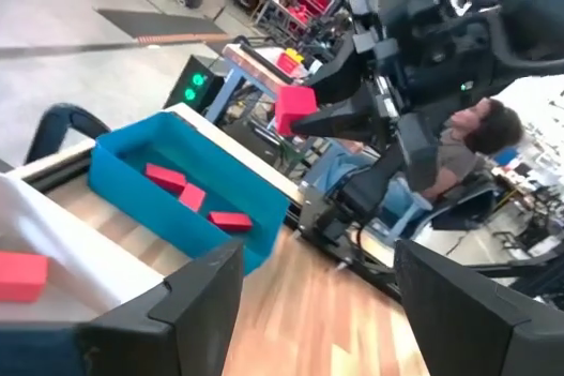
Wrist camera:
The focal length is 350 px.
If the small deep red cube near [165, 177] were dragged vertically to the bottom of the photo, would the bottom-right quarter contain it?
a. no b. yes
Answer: a
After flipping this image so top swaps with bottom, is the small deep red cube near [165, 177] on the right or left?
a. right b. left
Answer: b
